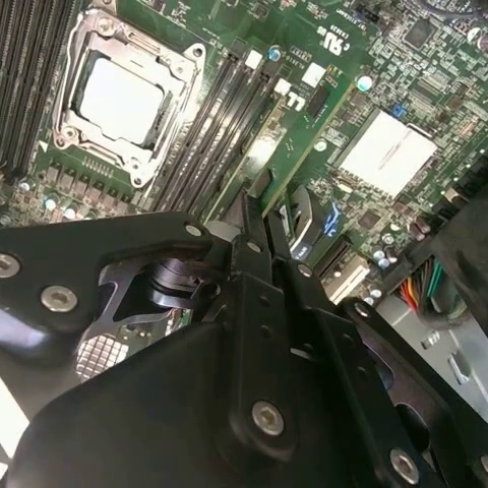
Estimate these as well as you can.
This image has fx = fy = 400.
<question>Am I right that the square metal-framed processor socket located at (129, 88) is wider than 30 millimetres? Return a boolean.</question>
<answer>true</answer>
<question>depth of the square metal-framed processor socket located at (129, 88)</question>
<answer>238 millimetres</answer>
